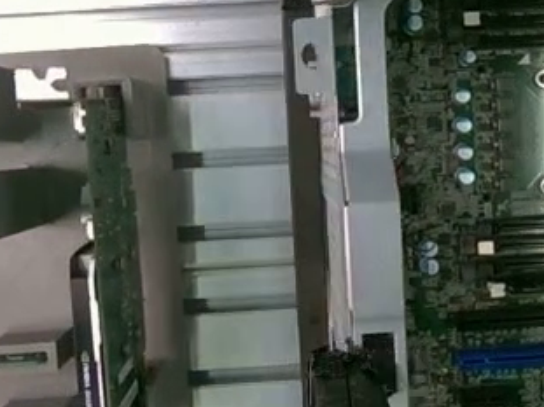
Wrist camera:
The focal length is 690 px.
the point at x=504, y=306 range from camera - 0.355m.
the point at x=63, y=135 range from camera - 0.370m.
the point at x=397, y=388 range from camera - 0.210m.
the point at x=42, y=41 range from camera - 0.372m.
